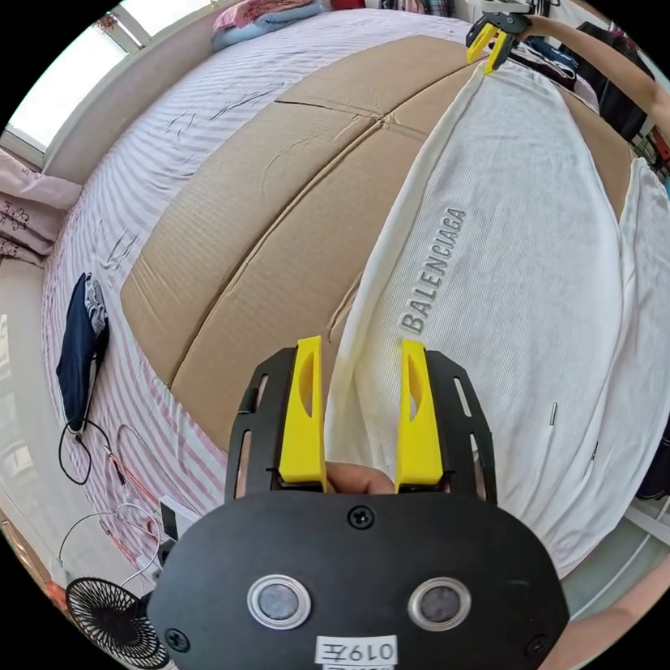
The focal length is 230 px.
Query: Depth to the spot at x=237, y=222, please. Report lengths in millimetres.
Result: 325 mm.
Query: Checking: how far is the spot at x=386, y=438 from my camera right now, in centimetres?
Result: 21.8 cm.
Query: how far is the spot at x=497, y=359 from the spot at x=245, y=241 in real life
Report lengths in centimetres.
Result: 37.4 cm.
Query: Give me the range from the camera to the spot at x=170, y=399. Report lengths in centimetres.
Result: 33.7 cm.
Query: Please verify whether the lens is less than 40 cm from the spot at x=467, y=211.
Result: Yes.
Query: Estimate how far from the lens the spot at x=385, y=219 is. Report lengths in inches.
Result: 10.7 in.
